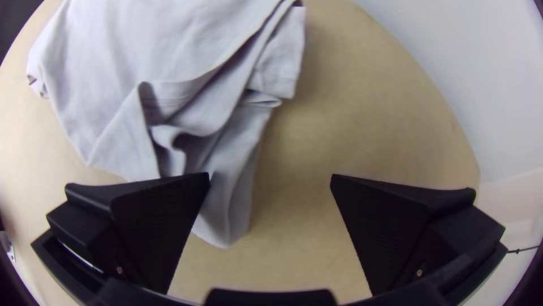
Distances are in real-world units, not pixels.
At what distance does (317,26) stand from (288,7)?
0.11 meters

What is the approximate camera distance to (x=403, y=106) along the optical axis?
8.78 inches

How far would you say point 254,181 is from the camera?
0.14 m

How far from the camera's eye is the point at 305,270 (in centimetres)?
13.6

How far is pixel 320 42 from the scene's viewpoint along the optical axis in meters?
0.20

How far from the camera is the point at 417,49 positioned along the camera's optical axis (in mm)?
282

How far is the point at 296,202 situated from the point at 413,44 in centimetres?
36.7

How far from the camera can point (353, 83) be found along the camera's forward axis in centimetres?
20.1

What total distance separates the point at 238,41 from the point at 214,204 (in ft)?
0.35

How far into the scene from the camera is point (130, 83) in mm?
114

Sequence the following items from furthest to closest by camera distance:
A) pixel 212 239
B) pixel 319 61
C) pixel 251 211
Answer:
pixel 319 61
pixel 251 211
pixel 212 239

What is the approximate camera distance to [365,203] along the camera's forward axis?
7.2 centimetres

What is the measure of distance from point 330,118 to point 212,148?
11.3 centimetres

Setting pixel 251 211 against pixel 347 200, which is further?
pixel 251 211

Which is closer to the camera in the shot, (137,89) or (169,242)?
(169,242)

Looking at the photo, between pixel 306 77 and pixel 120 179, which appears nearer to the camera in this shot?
pixel 120 179

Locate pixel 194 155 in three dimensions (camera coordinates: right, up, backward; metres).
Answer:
(-0.047, -0.016, -0.114)

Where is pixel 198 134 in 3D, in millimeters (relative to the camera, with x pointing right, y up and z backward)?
(-42, -3, -109)

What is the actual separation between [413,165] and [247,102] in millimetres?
228

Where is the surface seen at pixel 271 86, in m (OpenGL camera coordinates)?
(0.001, 0.028, -0.127)

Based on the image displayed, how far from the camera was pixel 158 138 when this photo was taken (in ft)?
0.32

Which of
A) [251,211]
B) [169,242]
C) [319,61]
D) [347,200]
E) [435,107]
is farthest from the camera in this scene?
[435,107]

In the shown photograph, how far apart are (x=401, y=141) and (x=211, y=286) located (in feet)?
0.84
